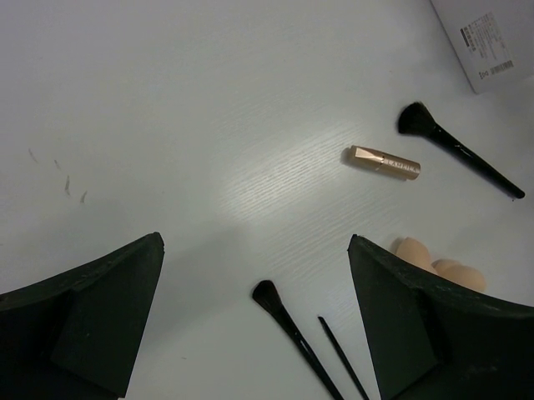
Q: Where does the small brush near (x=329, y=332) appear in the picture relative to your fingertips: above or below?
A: Below
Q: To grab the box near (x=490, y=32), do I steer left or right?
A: Right
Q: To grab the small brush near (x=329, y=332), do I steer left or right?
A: Right
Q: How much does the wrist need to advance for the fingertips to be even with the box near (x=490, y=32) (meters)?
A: 0.273 m
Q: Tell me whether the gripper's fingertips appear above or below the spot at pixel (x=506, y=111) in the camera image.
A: Below
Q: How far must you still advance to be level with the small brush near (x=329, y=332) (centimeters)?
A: 3.2 cm
